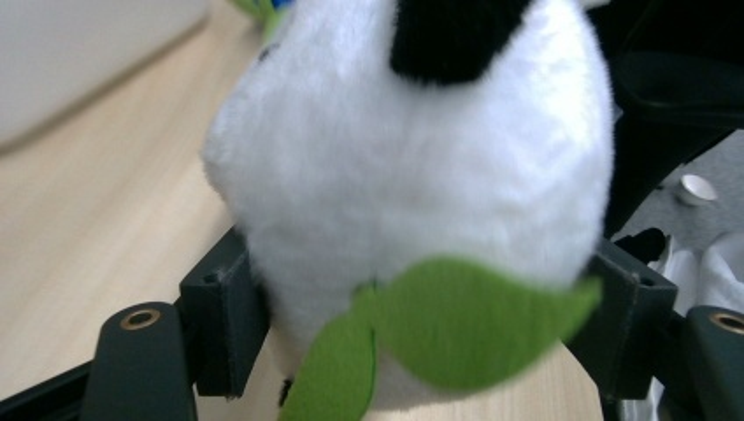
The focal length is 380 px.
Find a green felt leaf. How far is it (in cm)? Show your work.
Location: (332, 390)
Endpoints: (303, 363), (373, 392)
Size in the image = sqrt((373 - 303)^2 + (392 - 363)^2) = 76 px
Real size ≈ 1.4 cm
Depth = focal length * real size / size in the image = 380 * 1.4 / 76 = 7.0 cm
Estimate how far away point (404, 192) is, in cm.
6.8
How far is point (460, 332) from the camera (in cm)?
7.0
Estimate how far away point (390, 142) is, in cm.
6.6
